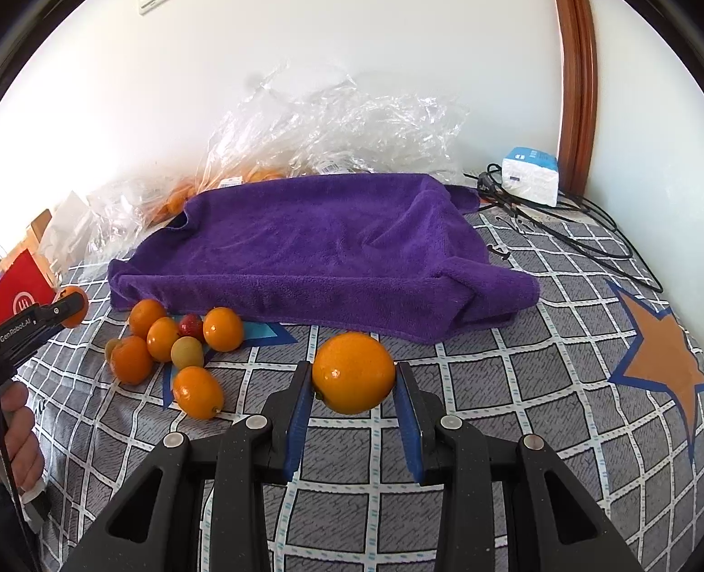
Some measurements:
### Estimate the distance from the camera to the pale green fruit located at (187,352).
The camera is 6.5 inches from the pale green fruit located at (187,352).

### For the log: distance between the spot at pixel (509,368) and the purple towel located at (321,253)?
Straight line: 7.3 inches.

### Of the spot at pixel (482,437) and the white box located at (530,175), which is a longer way from the camera?
the white box located at (530,175)

### How far away does the red strawberry located at (190,326) sit from the point where this was shot?
Looks like 7.3 inches.

### For this image, is the purple towel located at (321,253) less than 8 inches away from the camera? (yes/no)
no

